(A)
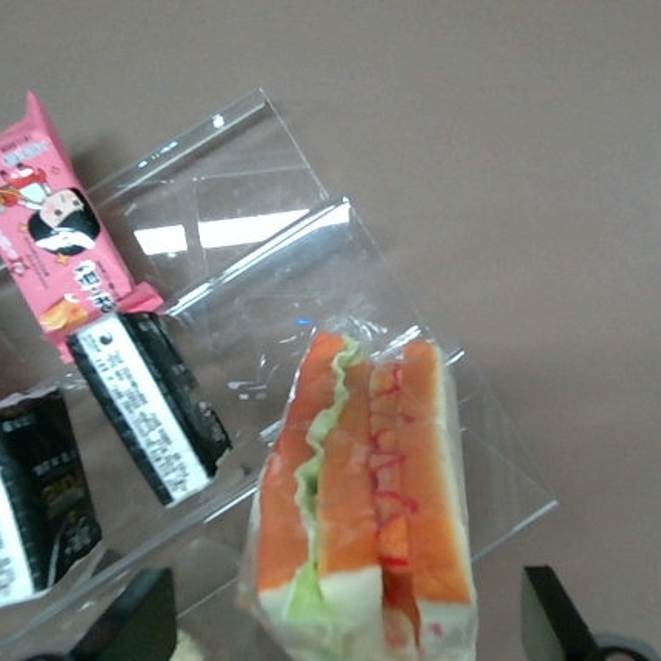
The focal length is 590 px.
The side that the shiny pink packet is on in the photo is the left.
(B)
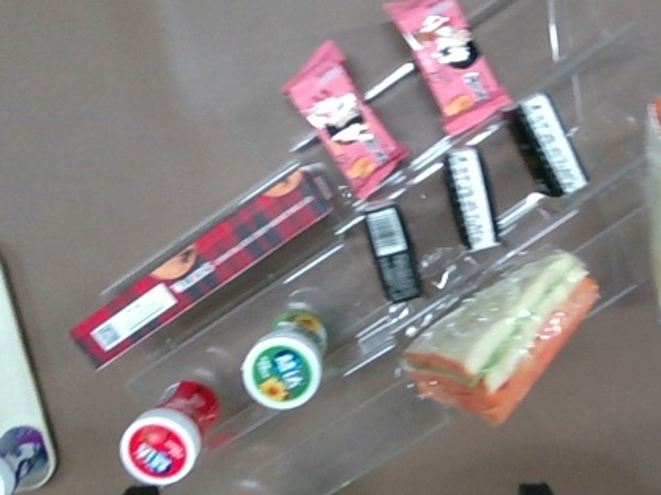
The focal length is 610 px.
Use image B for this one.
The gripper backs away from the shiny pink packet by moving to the left.
